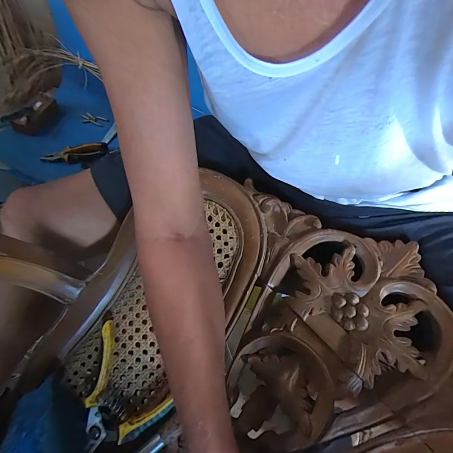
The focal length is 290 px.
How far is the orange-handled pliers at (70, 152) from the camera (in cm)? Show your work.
Edges: (40, 159), (108, 149)
True size across the view ≈ 18.3 cm
Size in pixels = √((108 - 40)² + (159 - 149)²) = 69 px
Distance = focal length · true size / size in pixels = 290 · 18.3 / 69 = 76.9 cm
